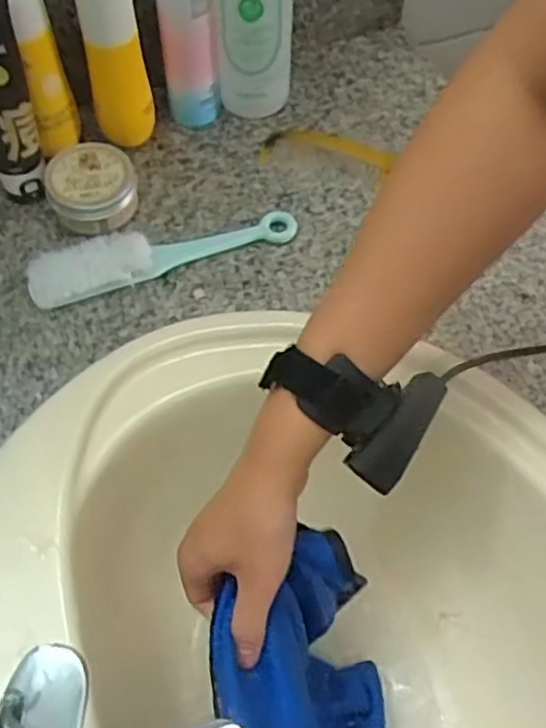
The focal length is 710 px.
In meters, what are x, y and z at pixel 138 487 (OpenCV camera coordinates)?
(-0.091, 0.084, 0.478)

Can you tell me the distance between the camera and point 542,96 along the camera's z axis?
0.312 metres

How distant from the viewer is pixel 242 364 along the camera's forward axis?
504 millimetres

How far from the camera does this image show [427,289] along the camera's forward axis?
1.165ft

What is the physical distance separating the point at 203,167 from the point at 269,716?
422 mm

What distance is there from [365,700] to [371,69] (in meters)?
0.539

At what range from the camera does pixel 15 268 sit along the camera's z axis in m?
0.540

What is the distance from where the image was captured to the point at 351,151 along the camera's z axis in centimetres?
61.4

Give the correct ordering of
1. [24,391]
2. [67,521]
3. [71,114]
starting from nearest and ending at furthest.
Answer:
[67,521] < [24,391] < [71,114]

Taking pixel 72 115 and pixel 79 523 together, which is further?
pixel 72 115

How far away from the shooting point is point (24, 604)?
0.401m

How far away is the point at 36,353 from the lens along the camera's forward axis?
0.505 m

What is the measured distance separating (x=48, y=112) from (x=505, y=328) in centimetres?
38.1

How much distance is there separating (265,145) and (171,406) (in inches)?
10.09

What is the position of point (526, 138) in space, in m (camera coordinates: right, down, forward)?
(0.113, -0.100, 0.323)

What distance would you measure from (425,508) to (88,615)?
0.262m

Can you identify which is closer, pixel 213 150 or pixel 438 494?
pixel 438 494

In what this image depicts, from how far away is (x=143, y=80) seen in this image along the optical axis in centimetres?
55.5

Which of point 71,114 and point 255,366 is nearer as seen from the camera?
point 255,366

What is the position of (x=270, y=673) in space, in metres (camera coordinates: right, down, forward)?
(-0.001, 0.178, 0.402)

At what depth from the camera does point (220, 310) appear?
52.9 centimetres

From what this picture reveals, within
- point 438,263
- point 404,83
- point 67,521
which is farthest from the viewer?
point 404,83

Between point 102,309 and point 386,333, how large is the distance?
246 millimetres
